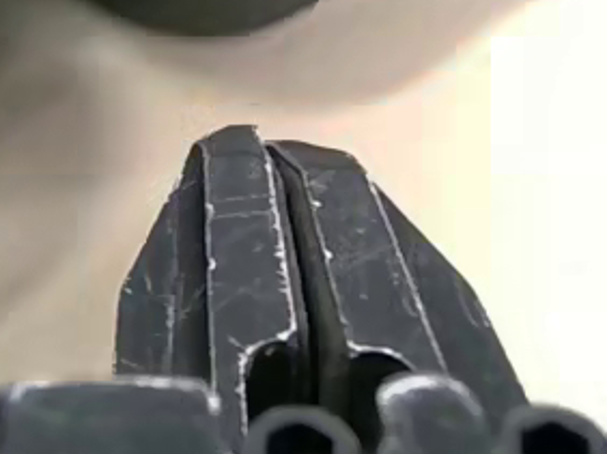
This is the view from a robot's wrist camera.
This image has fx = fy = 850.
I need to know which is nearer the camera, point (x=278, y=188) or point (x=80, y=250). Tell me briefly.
Point (x=278, y=188) is nearer the lens.
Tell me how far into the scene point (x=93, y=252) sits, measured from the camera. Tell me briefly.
Around 11.3 cm.
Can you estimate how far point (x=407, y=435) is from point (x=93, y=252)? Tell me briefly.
The distance is about 6.9 cm.
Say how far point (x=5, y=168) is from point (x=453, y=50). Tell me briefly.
Around 7.3 cm, point to point.
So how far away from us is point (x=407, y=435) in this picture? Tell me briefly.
I'd estimate 5.4 cm.
